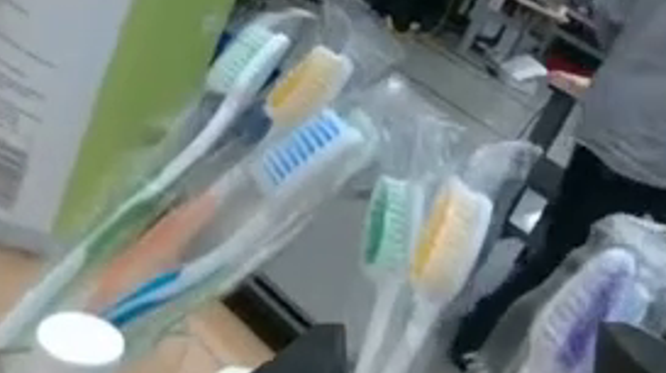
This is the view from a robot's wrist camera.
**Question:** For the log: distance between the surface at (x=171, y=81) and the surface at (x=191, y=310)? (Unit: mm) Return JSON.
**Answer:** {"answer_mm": 165}

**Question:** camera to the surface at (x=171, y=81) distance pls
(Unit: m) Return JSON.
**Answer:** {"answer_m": 0.390}

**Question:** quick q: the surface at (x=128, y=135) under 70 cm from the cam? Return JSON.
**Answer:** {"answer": true}

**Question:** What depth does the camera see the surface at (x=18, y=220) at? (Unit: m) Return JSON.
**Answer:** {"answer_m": 0.390}

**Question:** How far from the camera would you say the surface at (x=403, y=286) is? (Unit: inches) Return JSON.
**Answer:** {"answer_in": 8.5}

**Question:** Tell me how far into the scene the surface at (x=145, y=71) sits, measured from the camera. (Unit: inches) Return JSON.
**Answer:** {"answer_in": 14.8}

